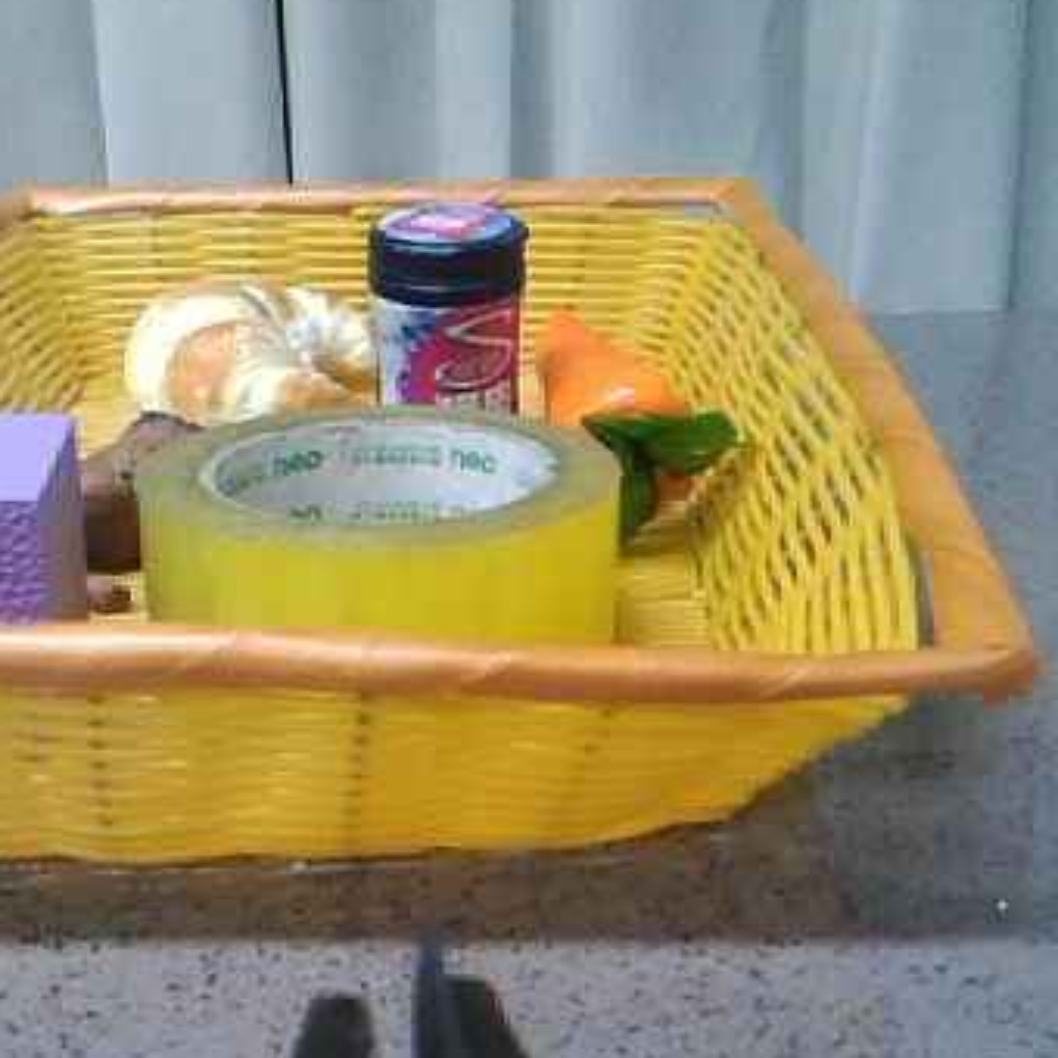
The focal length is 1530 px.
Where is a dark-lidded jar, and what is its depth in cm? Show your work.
Position in the image: (443, 256)
Edges: (374, 301), (520, 309)
Apparent span = √((520 − 374)² + (309 − 301)²) = 146 px
Real span ≈ 4.4 cm
Distance from the camera = focal length × real span ÷ apparent span = 1530 × 4.4 ÷ 146 = 46.1 cm
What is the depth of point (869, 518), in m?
0.31
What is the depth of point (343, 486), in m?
0.39
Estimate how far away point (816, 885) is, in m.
0.29
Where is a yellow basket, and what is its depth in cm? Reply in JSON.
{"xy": [561, 763], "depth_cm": 27.7}
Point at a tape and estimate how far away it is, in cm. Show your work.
Position in the image: (300, 555)
Edges: (142, 505), (618, 531)
Apparent span = √((618 − 142)² + (531 − 505)²) = 477 px
Real span ≈ 10.2 cm
Distance from the camera = focal length × real span ÷ apparent span = 1530 × 10.2 ÷ 477 = 32.7 cm
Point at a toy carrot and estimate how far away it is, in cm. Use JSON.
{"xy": [605, 390], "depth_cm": 45.7}
